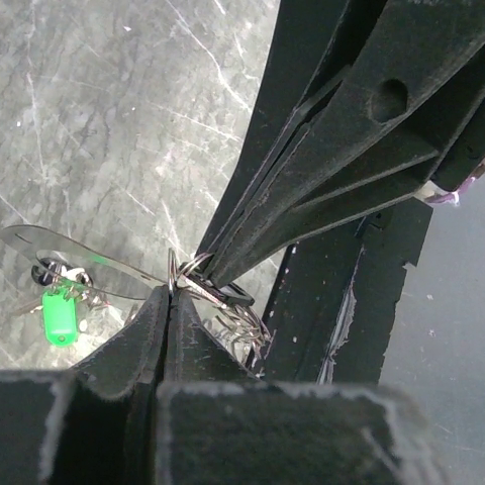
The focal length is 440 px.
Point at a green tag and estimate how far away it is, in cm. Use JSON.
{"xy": [58, 307], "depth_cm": 32.0}
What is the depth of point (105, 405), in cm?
4.1
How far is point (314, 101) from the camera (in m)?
0.110
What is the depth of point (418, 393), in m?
0.391
